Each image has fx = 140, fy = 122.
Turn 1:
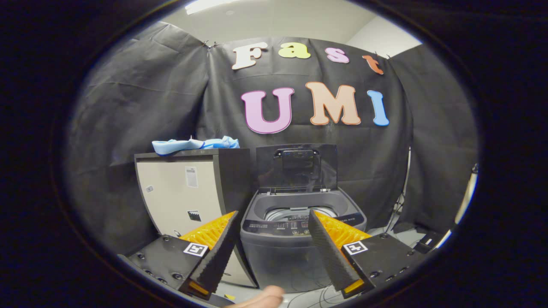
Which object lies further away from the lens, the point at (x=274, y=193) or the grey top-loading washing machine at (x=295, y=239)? The point at (x=274, y=193)
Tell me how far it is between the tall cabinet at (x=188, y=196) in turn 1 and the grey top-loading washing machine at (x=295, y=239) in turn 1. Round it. Around 30 cm
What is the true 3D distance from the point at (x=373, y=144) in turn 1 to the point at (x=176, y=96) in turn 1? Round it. Around 124 cm
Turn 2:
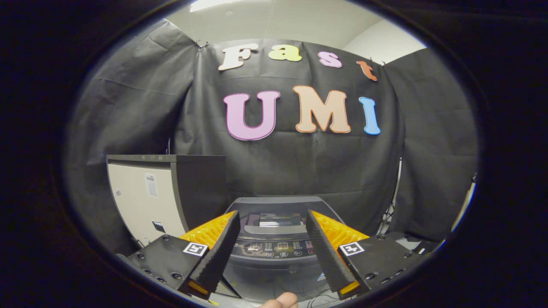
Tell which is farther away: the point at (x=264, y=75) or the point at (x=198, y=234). The point at (x=264, y=75)
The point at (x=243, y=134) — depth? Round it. Around 65 cm
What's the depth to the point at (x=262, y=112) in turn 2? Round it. Around 64 cm
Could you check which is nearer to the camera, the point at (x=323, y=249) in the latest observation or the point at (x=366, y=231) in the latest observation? The point at (x=323, y=249) in the latest observation
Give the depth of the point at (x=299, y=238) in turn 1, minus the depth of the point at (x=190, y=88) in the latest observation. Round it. -36 cm
